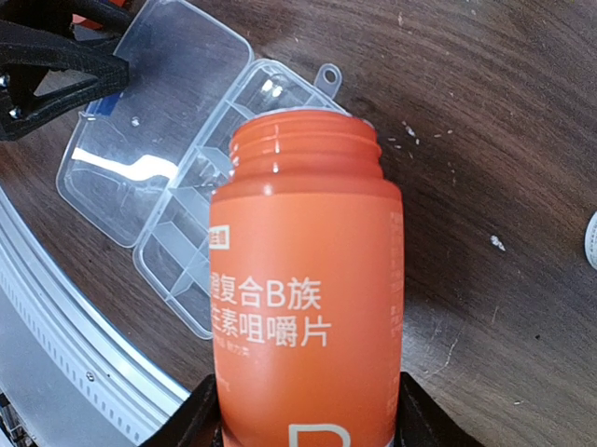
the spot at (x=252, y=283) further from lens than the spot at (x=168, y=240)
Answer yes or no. no
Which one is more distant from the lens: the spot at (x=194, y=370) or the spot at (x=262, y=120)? spot at (x=194, y=370)
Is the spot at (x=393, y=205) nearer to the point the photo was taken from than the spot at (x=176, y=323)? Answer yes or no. yes
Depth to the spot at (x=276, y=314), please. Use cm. 6.0
